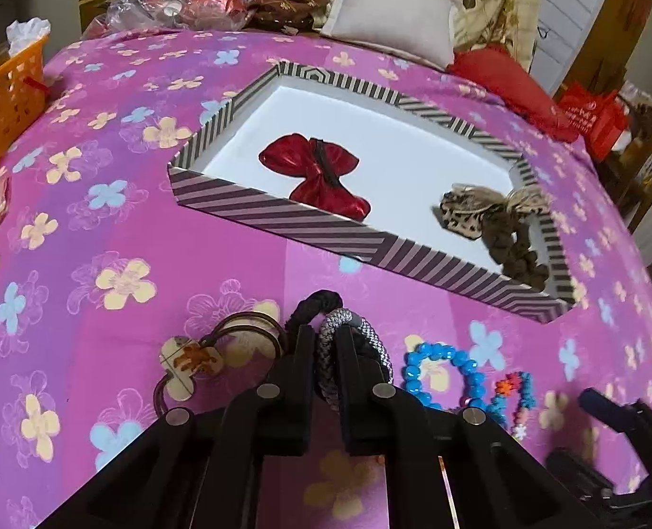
Measured from the camera, the closer of the beige charm located at (193, 364) and the red bow located at (317, 176) is the beige charm.
The distance from the camera to the striped tray located at (326, 236) is 18.2 centimeters.
Between the surface at (377, 33) and the surface at (331, 229), the one more in the foreground is the surface at (331, 229).
The leopard-print bow scrunchie located at (493, 221) appears at a camera distance of 22.8 centimeters.
